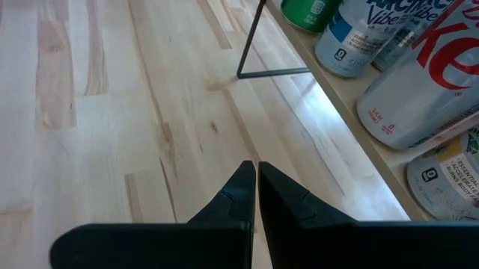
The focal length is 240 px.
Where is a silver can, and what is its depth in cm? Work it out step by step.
Location: (421, 97)
Opposite edges: (409, 52), (471, 114)
Size in the image = sqrt((471 - 409)^2 + (114 - 52)^2) = 88 px
True size: about 5.7 cm
Depth = focal length * true size / size in the image = 240 * 5.7 / 88 = 15.5 cm
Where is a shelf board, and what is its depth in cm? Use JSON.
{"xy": [345, 90], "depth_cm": 23.9}
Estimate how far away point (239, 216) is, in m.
0.061
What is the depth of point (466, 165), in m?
0.152
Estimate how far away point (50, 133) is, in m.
0.292
